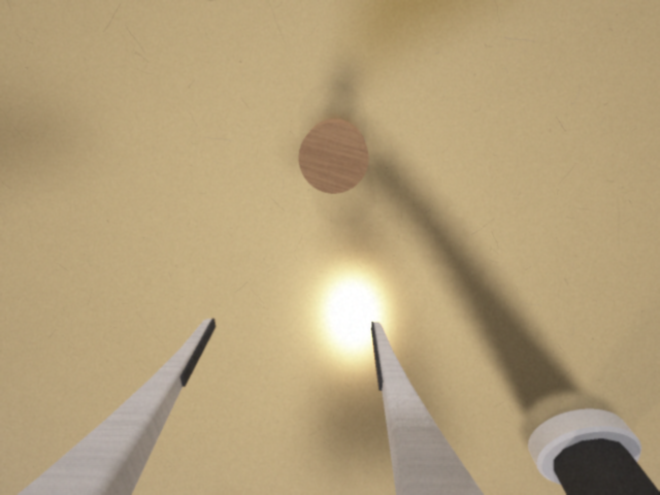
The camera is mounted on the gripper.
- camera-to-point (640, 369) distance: 280 millimeters
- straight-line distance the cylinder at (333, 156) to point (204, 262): 132 millimeters
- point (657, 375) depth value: 282 millimeters
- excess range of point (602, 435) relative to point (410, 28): 110 millimeters
